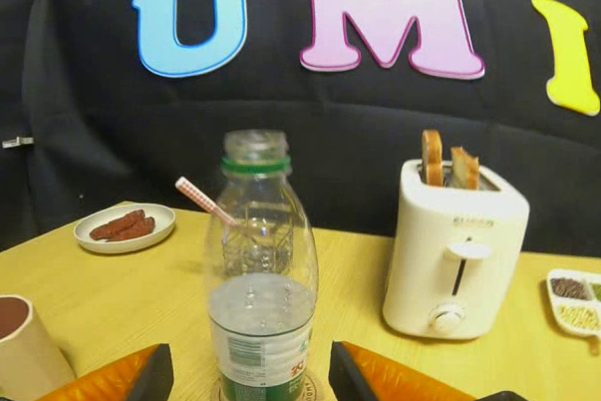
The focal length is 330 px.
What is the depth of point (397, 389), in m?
0.092
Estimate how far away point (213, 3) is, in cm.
57.9
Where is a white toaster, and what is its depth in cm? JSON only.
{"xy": [463, 225], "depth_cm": 22.7}
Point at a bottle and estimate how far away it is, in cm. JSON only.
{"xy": [259, 252], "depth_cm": 14.5}
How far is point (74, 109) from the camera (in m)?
0.880
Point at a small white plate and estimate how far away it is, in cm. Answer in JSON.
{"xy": [109, 247], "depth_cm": 52.4}
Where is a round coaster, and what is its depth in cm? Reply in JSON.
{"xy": [308, 397], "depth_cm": 22.1}
